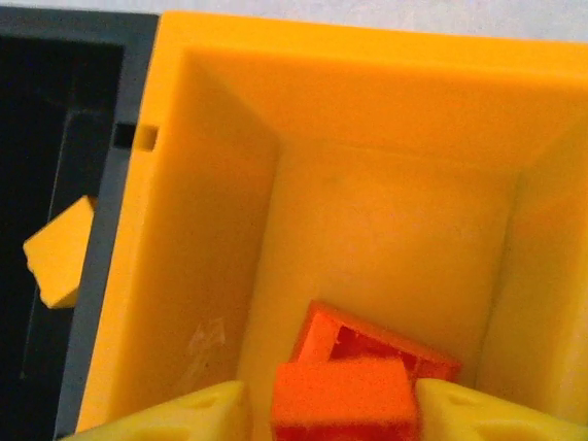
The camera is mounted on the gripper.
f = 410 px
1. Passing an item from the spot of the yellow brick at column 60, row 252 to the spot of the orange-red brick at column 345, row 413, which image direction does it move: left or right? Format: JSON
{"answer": "right"}
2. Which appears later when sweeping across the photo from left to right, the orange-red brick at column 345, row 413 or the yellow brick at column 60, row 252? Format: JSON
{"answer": "the orange-red brick"}
